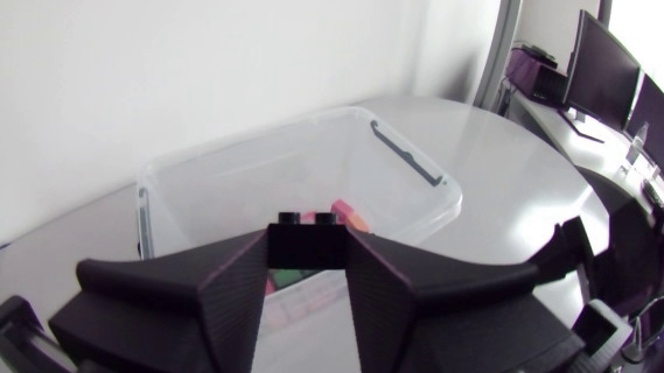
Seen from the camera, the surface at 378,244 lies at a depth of 8 centimetres.
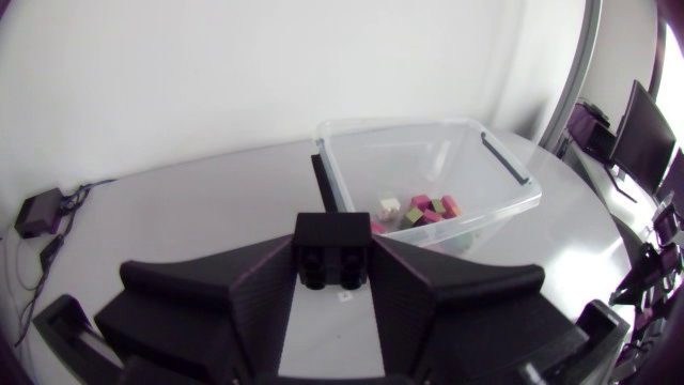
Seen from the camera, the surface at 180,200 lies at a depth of 42 centimetres.
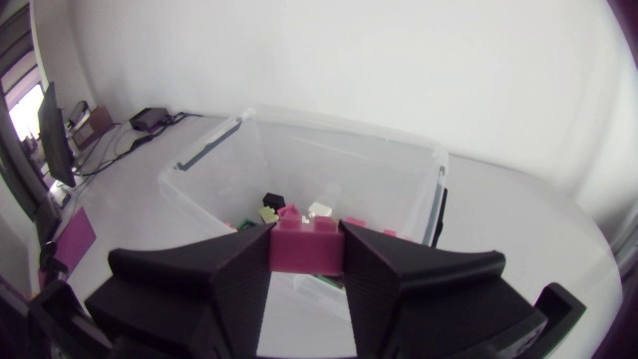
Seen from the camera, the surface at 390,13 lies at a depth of 34 centimetres.
